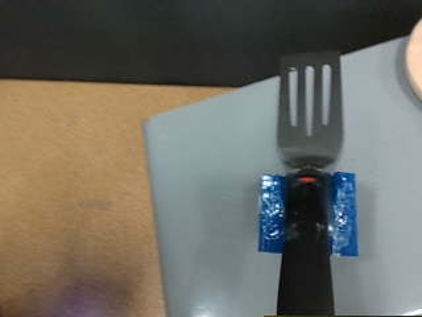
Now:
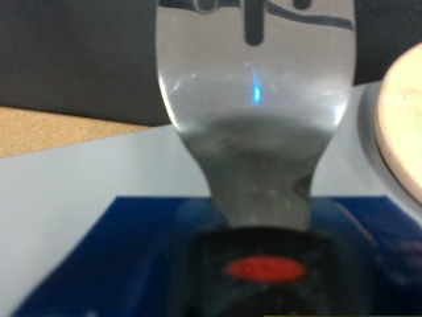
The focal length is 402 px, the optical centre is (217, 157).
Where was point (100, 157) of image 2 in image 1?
[225, 106]
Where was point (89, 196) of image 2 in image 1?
[221, 129]
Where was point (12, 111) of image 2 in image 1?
[125, 85]
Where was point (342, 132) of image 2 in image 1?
[384, 74]
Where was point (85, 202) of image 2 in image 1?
[219, 133]
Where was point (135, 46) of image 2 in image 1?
[222, 23]
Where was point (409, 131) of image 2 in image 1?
out of view
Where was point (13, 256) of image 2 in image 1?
[184, 166]
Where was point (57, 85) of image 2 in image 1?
[160, 60]
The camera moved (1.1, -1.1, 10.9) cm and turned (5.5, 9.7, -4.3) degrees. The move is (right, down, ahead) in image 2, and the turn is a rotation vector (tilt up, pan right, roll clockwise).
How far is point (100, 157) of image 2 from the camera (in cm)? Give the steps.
In image 1: (225, 106)
Lens distortion: small
Without the rotation = (225, 106) rotated by (-5.5, -9.7, 4.3) degrees = (159, 143)
Disparity in x = 159 − 100 = 59 px
Pixels from centre = 159 − 217 = -58 px
Depth = (focal length × move right − pixels from centre × move ahead) ÷ disparity = (402 × 1.1 − (-58) × 10.9) ÷ 59 = (442.2 − (-632.2)) ÷ 59 = 1074.4 ÷ 59 = 18.2 cm
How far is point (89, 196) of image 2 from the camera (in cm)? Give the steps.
In image 1: (221, 129)
Lens distortion: small
Without the rotation = (221, 129) rotated by (-5.5, -9.7, 4.3) degrees = (153, 165)
Disparity in x = 153 − 89 = 64 px
Pixels from centre = 153 − 217 = -64 px
Depth = (focal length × move right − pixels from centre × move ahead) ÷ disparity = (402 × 1.1 − (-64) × 10.9) ÷ 64 = (442.2 − (-697.6)) ÷ 64 = 1139.8 ÷ 64 = 17.8 cm
